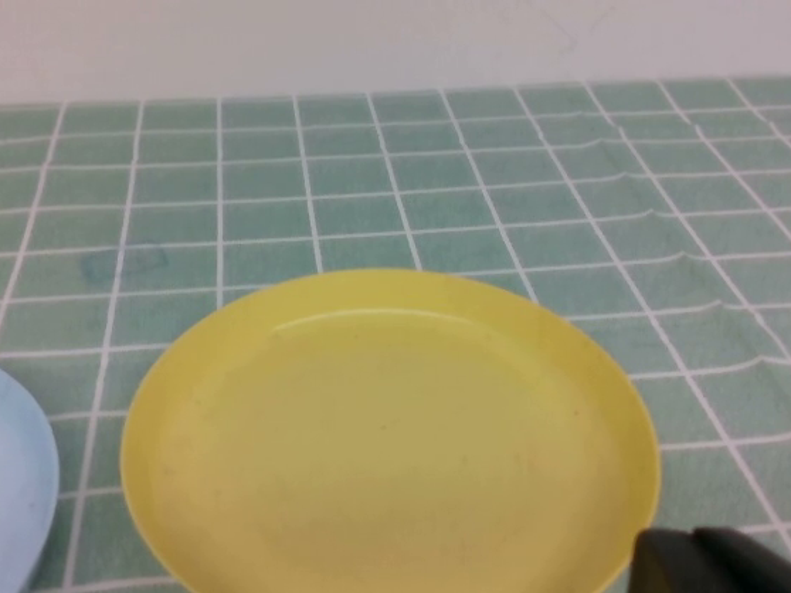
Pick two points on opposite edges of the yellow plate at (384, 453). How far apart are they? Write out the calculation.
Physical size ~ 18.6 cm
Edge pixels: (121, 467), (659, 467)
Apparent size = 659 - 121 = 538 px
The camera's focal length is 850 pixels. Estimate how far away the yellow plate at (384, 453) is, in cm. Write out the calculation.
Depth = focal length * physical size / apparent size = 850 * 18.6 / 538 = 29.4 cm
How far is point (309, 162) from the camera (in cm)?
47.2
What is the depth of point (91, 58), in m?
0.500
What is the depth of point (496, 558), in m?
0.288
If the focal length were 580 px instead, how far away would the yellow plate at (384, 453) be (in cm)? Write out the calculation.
Depth = focal length * physical size / apparent size = 580 * 18.6 / 538 = 20.1 cm
